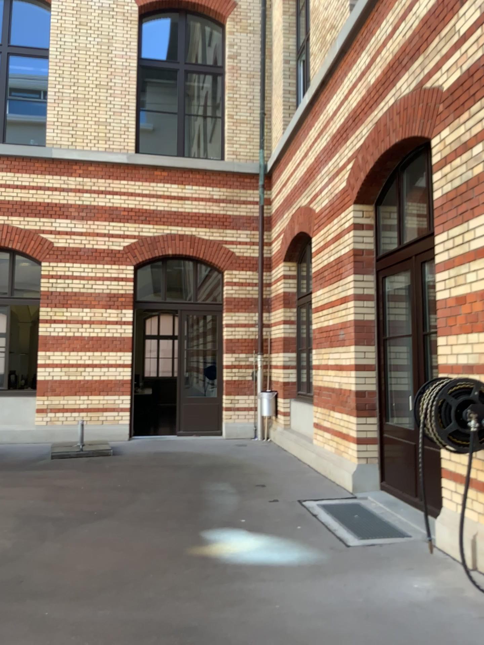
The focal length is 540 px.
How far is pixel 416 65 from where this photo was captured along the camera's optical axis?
4555 millimetres

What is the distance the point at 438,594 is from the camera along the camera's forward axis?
3.10 meters

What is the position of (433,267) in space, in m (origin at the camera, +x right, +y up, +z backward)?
(1.49, 0.42, -4.17)

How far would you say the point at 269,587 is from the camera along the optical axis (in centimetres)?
325

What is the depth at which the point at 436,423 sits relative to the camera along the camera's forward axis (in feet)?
10.7

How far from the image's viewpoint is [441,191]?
13.3ft

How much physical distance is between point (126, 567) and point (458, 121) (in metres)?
3.89

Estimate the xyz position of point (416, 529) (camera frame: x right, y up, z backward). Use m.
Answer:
(1.39, -1.67, -4.29)

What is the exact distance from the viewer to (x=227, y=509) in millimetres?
4902

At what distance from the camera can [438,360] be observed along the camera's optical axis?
415cm

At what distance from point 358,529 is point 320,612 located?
1.47 metres

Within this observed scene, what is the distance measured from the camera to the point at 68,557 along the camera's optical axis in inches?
149

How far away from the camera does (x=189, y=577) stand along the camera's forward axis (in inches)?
135

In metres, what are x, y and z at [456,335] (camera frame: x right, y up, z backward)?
(1.57, -0.11, -3.95)
